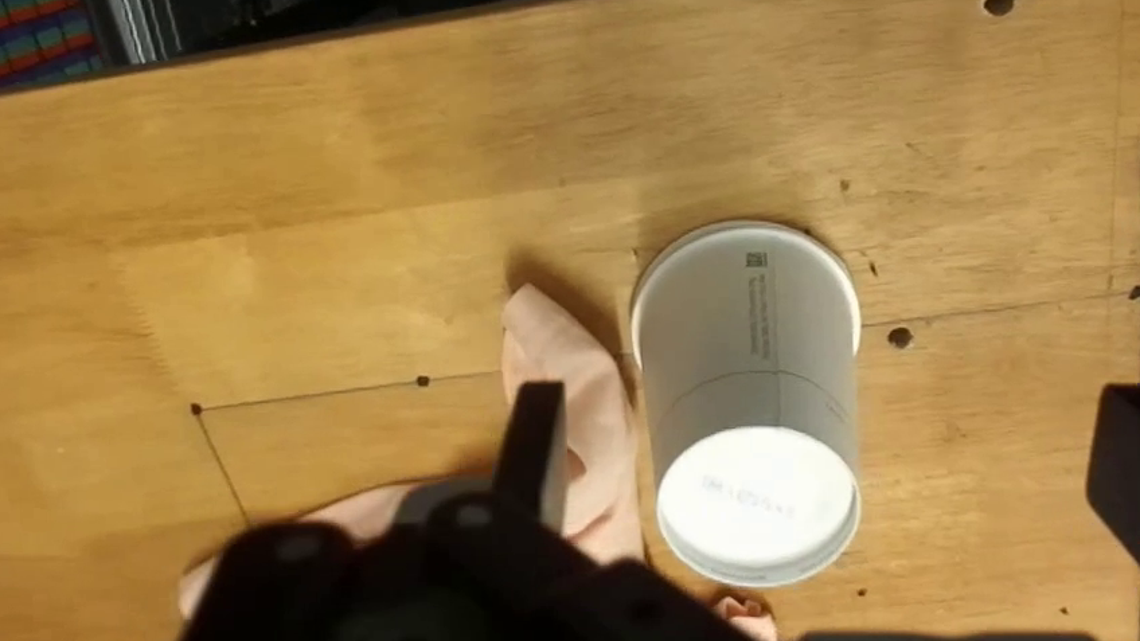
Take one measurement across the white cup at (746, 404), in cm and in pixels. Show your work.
Real size ≈ 13.1 cm
Edge pixels: (746, 222), (746, 585)
Size in pixels = 585 - 222 = 363 px
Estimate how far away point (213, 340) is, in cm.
41.4
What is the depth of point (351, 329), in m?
0.408
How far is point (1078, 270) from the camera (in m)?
0.380
